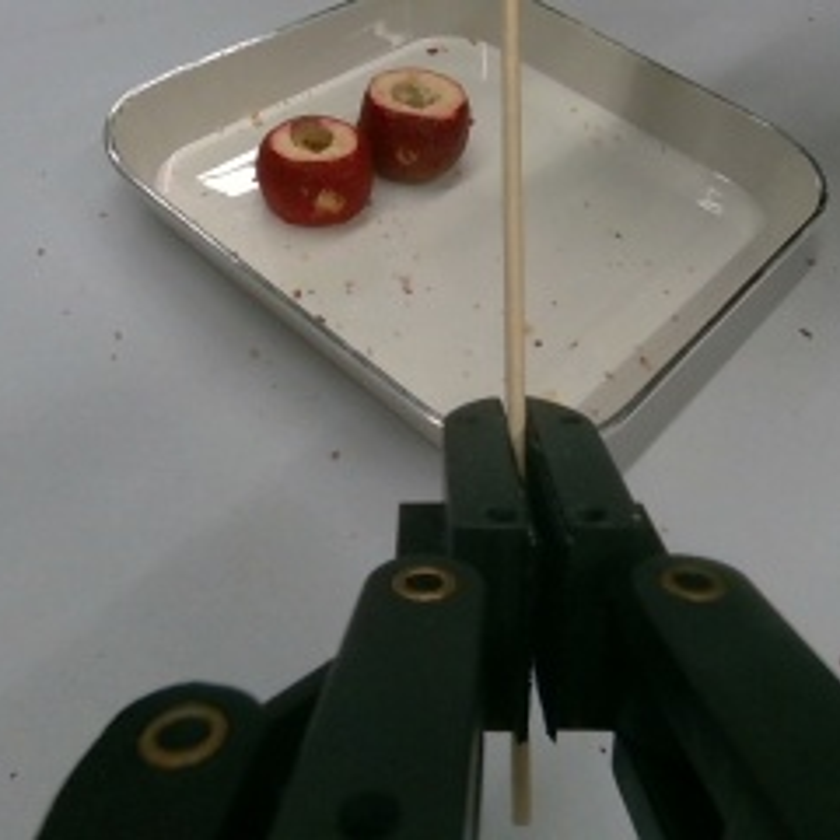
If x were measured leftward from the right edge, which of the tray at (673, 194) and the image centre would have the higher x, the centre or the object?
the centre

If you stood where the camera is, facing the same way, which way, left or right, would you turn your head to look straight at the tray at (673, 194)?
right

